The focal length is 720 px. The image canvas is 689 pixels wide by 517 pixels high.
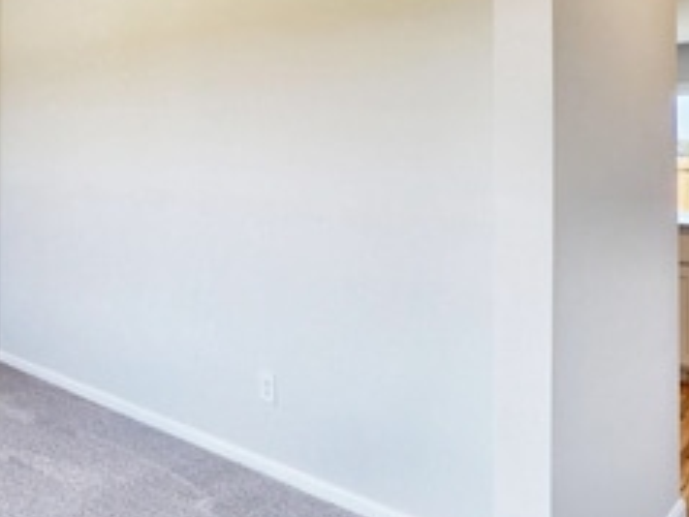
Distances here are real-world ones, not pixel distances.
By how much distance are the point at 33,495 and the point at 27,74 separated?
7.82 feet

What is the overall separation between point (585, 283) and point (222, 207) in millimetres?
1537

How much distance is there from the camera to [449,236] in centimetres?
257

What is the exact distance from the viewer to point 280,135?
2889 millimetres

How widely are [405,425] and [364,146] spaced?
0.97 metres

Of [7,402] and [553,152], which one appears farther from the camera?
[7,402]

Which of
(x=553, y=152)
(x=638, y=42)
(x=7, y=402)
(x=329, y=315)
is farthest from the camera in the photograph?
(x=7, y=402)

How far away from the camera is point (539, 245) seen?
5.98 ft

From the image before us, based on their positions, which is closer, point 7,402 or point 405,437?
point 405,437

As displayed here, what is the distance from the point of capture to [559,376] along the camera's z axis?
75.2 inches

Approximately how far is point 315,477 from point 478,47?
1674 mm

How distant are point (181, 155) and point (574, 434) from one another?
1917mm

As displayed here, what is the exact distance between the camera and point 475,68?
2.44 m

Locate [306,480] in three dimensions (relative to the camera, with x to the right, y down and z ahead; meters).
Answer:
(-0.18, 0.84, 2.98)

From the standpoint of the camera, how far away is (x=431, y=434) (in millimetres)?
2704

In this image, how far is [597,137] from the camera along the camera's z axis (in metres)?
2.07

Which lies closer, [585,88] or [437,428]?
[585,88]

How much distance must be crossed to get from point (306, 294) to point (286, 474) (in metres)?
0.72

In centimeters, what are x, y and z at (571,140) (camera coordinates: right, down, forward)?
(49, -29, 189)

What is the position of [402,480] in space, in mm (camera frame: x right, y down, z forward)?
(148, 745, 2782)

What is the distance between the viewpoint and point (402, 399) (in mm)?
2741

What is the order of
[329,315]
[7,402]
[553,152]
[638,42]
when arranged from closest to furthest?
[553,152], [638,42], [329,315], [7,402]

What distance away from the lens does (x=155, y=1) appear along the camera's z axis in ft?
10.5
